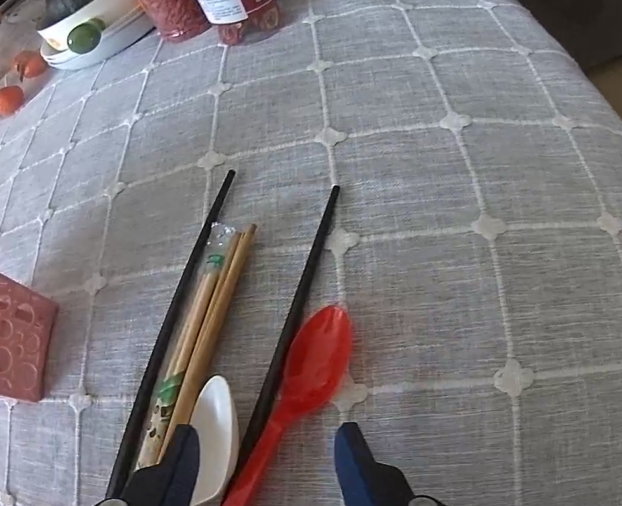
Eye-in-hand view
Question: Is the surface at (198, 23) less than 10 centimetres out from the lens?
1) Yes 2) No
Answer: 2)

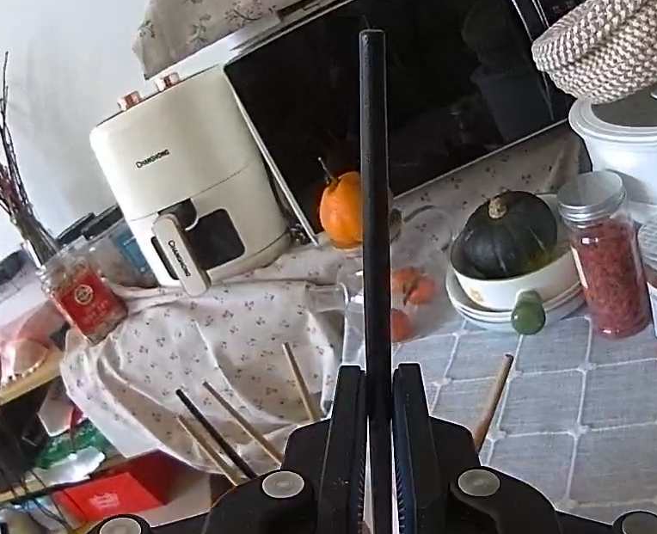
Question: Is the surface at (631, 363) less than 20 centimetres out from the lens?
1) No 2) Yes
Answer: 1)

